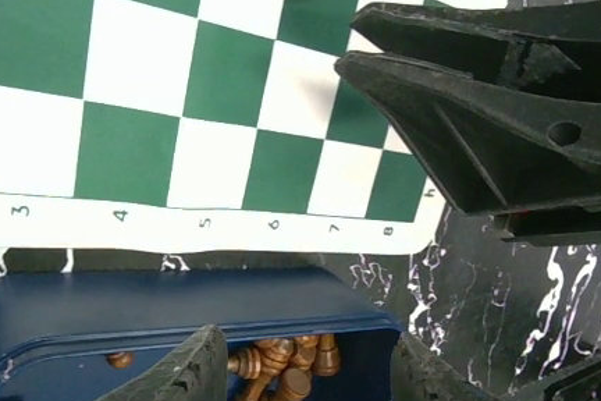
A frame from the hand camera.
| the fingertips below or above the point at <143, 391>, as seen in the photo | Above. |
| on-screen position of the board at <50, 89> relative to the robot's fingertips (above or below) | Above. |
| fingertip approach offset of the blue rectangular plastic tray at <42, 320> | 3.3cm. |
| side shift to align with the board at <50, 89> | Left by 9.0cm. |
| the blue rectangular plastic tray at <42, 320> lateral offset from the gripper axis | Left by 8.9cm. |
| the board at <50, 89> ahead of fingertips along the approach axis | 10.0cm. |
